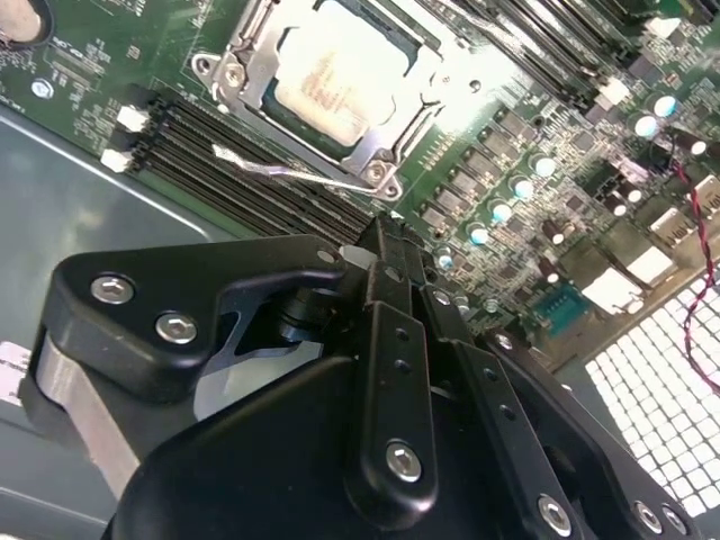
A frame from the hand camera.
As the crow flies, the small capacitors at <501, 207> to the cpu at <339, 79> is 89mm.
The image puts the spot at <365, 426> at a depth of 66mm.
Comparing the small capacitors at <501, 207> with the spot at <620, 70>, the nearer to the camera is the spot at <620, 70>.
